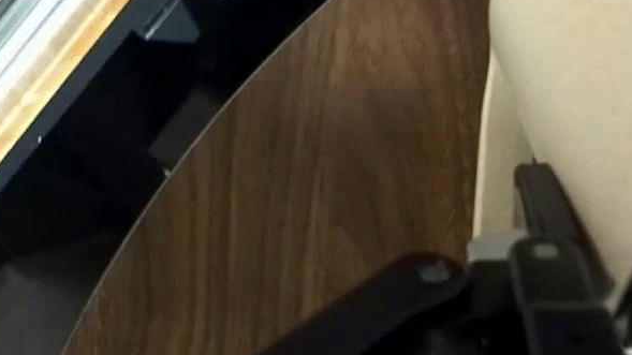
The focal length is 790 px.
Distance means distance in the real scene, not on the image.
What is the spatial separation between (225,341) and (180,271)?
2.8cm

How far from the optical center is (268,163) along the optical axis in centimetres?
26.3

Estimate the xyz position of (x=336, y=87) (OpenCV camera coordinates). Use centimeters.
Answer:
(0.7, -2.9, 25.5)

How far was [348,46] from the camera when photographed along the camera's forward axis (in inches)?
9.91

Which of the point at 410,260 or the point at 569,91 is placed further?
the point at 569,91

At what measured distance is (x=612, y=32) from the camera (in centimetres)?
14.2

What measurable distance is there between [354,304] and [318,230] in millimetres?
149

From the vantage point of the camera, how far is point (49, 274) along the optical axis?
1.04 meters

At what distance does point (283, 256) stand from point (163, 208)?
4.3 cm

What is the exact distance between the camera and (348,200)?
0.26 metres

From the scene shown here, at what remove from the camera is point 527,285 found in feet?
0.37

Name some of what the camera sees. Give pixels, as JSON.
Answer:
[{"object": "handle", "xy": [499, 151]}]

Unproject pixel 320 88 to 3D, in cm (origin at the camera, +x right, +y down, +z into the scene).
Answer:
(0.2, -2.9, 25.6)

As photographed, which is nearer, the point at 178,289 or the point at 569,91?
the point at 569,91

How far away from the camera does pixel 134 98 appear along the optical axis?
1.20 m

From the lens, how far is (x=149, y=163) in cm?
121.8

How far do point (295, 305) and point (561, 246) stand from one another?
0.15 meters

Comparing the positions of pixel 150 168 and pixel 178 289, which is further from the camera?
pixel 150 168
